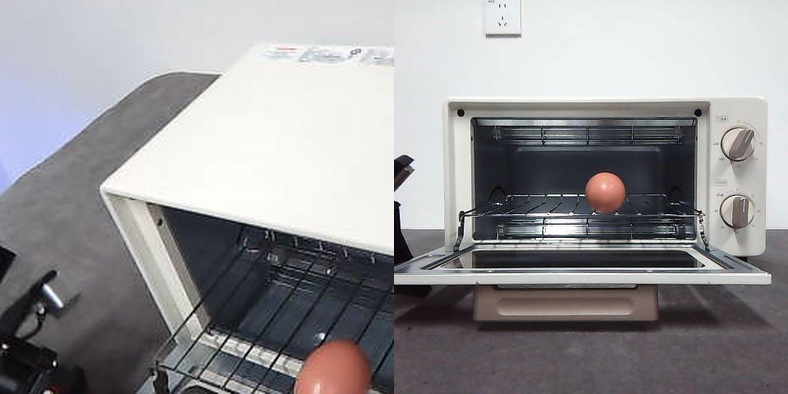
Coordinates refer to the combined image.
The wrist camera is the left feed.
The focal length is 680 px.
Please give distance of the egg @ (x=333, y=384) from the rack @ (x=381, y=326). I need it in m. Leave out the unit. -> 0.119
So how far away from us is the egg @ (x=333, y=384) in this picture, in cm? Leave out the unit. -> 42.7
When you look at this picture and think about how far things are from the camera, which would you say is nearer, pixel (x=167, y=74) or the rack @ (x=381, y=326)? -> rack @ (x=381, y=326)
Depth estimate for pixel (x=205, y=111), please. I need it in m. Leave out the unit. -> 0.522
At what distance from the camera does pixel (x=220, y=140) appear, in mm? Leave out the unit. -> 480
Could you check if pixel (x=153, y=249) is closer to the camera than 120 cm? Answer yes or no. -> yes
